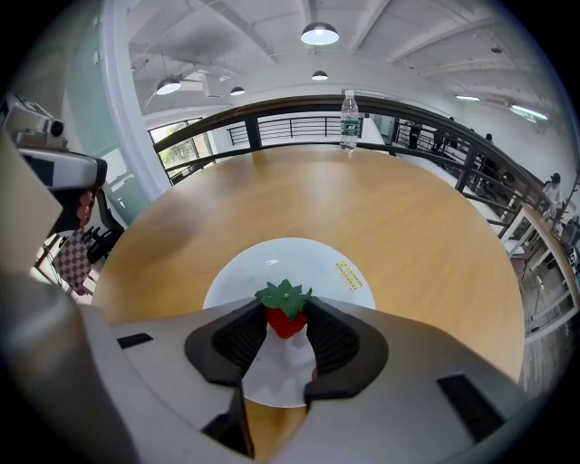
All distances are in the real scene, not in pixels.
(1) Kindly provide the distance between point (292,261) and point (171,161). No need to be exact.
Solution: Best guess: 568 centimeters.
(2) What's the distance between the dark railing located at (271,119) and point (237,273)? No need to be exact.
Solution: I'd say 620 centimeters.
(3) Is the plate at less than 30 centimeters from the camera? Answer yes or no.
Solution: yes
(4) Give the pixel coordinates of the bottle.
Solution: (351,119)
